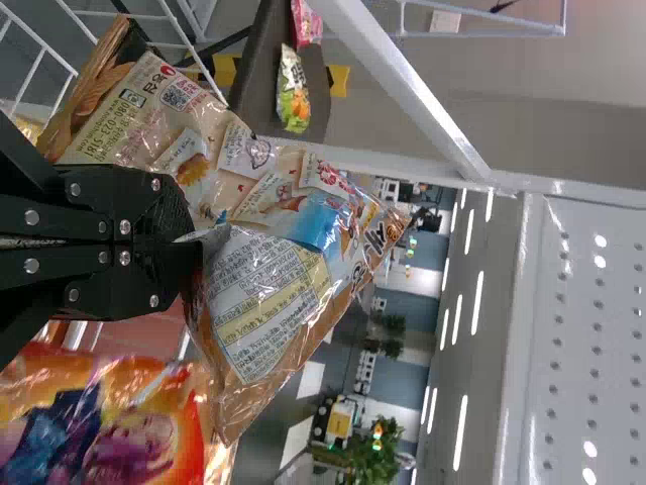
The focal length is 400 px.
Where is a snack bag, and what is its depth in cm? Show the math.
Position in the image: (293, 96)
Endpoints: (293, 50), (293, 131)
Size in the image = 131 - 50 = 81 px
Real size: about 22.8 cm
Depth = focal length * real size / size in the image = 400 * 22.8 / 81 = 112.6 cm
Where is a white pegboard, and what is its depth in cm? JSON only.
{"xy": [583, 426], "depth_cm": 25.9}
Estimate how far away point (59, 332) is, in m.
0.324
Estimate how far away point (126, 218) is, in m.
0.130
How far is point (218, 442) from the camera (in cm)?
28.5
